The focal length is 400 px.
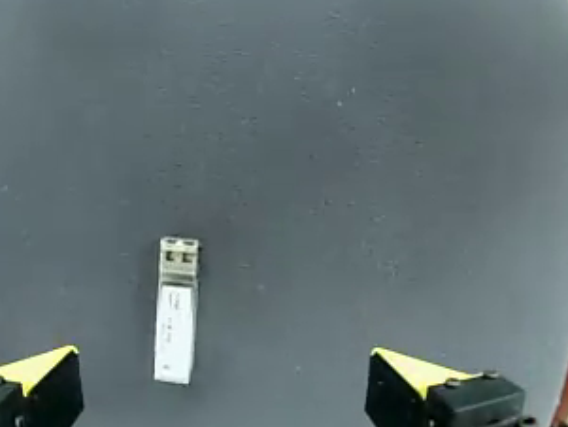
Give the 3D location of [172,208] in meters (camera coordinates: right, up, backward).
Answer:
(-0.041, 0.002, -0.143)

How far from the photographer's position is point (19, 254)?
0.135 m

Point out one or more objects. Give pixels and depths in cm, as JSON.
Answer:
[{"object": "small silver rectangular optical module", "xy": [176, 307], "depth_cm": 13.8}, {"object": "black table", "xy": [261, 31], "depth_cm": 15.0}]

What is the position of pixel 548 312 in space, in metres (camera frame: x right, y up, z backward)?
(0.129, -0.046, -0.156)

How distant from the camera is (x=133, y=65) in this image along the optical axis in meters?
0.144

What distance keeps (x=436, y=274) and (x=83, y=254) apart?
0.139m

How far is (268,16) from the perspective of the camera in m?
0.151

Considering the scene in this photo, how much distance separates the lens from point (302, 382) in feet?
0.470

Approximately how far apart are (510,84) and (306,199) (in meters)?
0.116

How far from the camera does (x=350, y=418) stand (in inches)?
5.67

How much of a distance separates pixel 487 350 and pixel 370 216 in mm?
82

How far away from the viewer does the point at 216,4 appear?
0.149 meters

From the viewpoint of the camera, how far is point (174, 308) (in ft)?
0.452

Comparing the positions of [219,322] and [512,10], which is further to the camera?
[512,10]

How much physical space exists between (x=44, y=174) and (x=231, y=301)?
0.298 ft

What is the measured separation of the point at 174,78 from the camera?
0.146 metres

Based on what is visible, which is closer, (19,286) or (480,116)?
(19,286)
